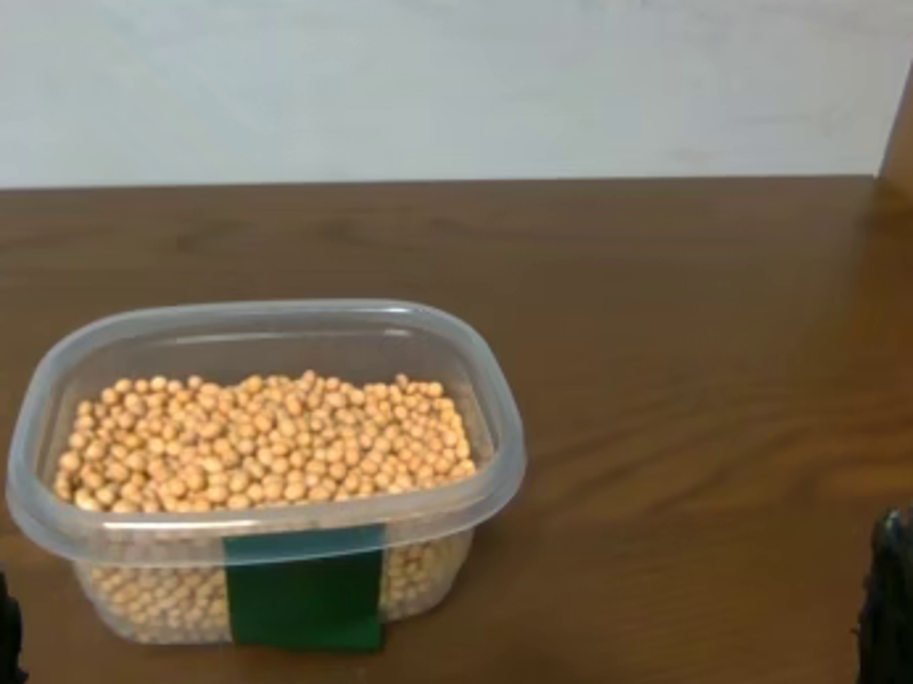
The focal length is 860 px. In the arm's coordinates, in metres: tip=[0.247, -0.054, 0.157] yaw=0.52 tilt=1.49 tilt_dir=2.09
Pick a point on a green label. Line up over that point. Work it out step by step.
Green label: at (304, 603)
Spot straight below the gripper: below the picture
Error right in the picture ≈ -0.032 m
Error up in the picture ≈ 0.119 m
Picture right, in the arm's axes = (cos(yaw), sin(yaw)) = (cos(0.52), sin(0.52)) = (0.868, 0.497)
Picture up, in the arm's axes = (-sin(yaw), cos(yaw)) = (-0.497, 0.868)
Move = error right * picture right + error up * picture up = -0.032 * (0.868, 0.497) + 0.119 * (-0.497, 0.868) = (-0.087, 0.087) m
Goal = tip + move = (0.247, -0.054) + (-0.087, 0.087) = (0.160, 0.033) m
Distance to move = sqrt((-0.087)^2 + 0.087^2) = 0.123 m
Lined up before the move (within 0.02 m)? 0.123 >= 0.02, so no
